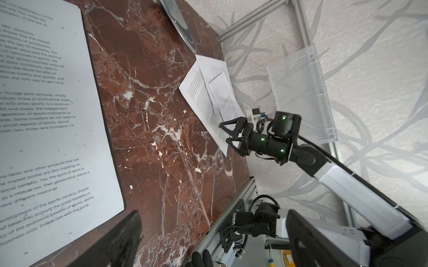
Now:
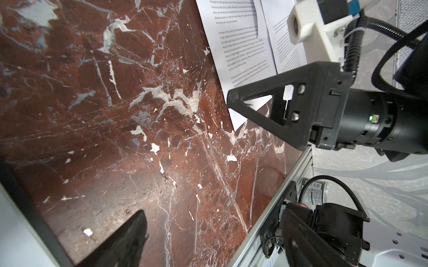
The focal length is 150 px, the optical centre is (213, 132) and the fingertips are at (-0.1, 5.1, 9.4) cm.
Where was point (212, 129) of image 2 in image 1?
[187, 150]
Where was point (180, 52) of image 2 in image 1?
[173, 111]
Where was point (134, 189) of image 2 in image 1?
[150, 172]
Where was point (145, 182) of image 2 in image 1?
[155, 170]
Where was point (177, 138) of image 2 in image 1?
[170, 151]
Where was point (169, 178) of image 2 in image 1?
[165, 171]
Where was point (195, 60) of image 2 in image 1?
[179, 115]
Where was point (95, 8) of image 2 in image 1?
[143, 93]
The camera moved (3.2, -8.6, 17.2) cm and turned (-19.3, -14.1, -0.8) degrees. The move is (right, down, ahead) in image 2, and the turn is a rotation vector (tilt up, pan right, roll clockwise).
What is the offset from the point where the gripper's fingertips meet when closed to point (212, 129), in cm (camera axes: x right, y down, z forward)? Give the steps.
In image 1: (187, 150)
Lens distortion: small, but non-square pixels can throw off triangulation
Estimated depth ≈ 22.0 cm
Right of the camera = (x - centre x) * depth / focal length = (212 - 213) * 22.0 / 150 = -0.1 cm
Down from the camera = (y - centre y) * depth / focal length = (129 - 132) * 22.0 / 150 = -0.4 cm
Offset = (right, down, depth) - fingertips = (-0.1, -0.4, 22.0) - (-0.1, 5.1, 9.4) = (0.0, -5.5, 12.6) cm
Would the fingertips close on that exact spot? no
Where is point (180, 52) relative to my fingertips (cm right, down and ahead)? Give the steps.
In image 1: (173, 111)
Lens distortion: small
With the camera's turn undone = (173, 111) rotated by (19.3, 14.1, 0.8) degrees = (210, 56)
Disparity in x = 210 - 180 = 30 px
Pixels from centre = 210 - 213 = -3 px
Depth = (focal length * move right - pixels from centre * move ahead) / disparity = (150 * 3.2 - (-3) * 17.2) / 30 = (480 - (-51.6)) / 30 = 531.6 / 30 = 17.7 cm
Right of the camera ≈ -3.8 cm
Down from the camera ≈ -8.9 cm
Offset = (right, down, depth) - fingertips = (-3.8, -8.9, 17.7) - (-0.1, 5.1, 9.4) = (-3.7, -14.0, 8.3) cm
Would the fingertips close on that exact spot? no
